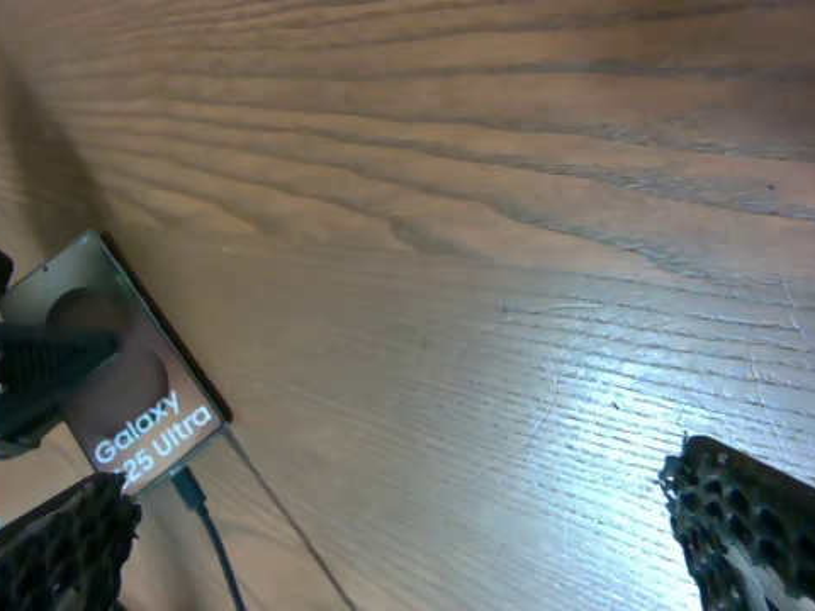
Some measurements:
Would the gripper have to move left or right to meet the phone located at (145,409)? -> left
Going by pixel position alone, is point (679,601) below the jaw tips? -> yes
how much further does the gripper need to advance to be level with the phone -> 19.6 cm
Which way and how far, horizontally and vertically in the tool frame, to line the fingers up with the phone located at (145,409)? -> 14.0 cm left and 12.1 cm down
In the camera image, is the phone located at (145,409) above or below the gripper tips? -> above
